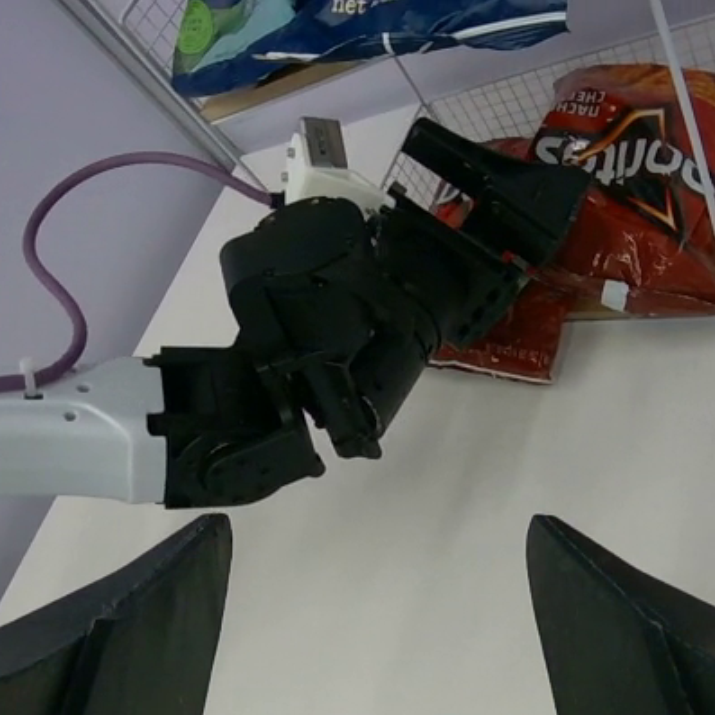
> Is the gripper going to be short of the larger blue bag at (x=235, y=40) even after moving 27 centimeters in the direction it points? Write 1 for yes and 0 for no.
1
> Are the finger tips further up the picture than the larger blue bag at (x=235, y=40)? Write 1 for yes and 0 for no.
0
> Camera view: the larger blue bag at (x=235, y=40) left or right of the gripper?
left
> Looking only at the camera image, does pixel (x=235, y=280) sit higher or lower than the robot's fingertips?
higher
